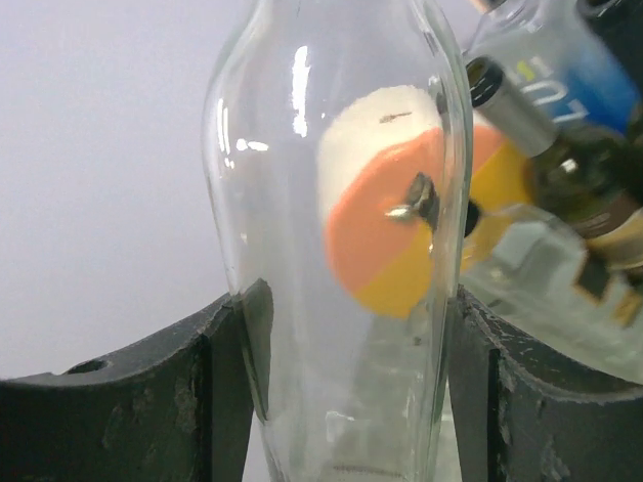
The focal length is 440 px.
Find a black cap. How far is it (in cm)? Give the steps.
Position in the image: (484, 72)
Edge pixels: (482, 56), (489, 98)
Size in pixels = √((489 − 482)² + (98 − 56)²) = 43 px
Actual size ≈ 2.5 cm
Distance = focal length × actual size / size in pixels = 440 × 2.5 / 43 = 25.6 cm
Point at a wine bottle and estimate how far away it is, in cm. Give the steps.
Position in the image: (581, 192)
Edge pixels: (551, 212), (615, 136)
Size in pixels = √((615 − 551)² + (212 − 136)²) = 99 px
Actual size ≈ 6.4 cm
Distance = focal length × actual size / size in pixels = 440 × 6.4 / 99 = 28.4 cm
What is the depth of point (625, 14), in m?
0.19
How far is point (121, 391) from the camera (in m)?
0.06
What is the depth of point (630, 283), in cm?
36.7
